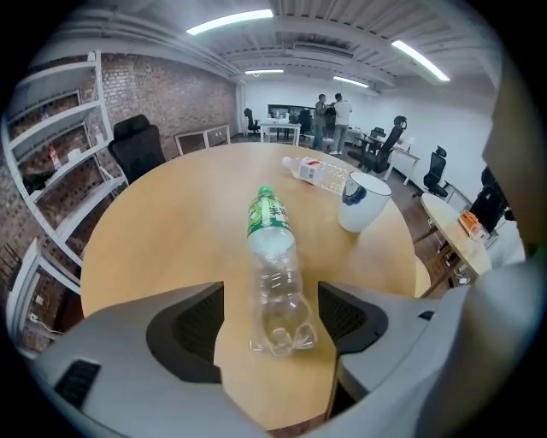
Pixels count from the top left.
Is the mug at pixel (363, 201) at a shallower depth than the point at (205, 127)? yes
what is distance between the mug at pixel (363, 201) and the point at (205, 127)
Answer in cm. around 330.8 cm
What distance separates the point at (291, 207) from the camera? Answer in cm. around 27.5 cm
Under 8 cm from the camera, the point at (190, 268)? no
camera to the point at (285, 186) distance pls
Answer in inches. around 13.4 in
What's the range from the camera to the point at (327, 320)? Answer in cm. around 8.7 cm
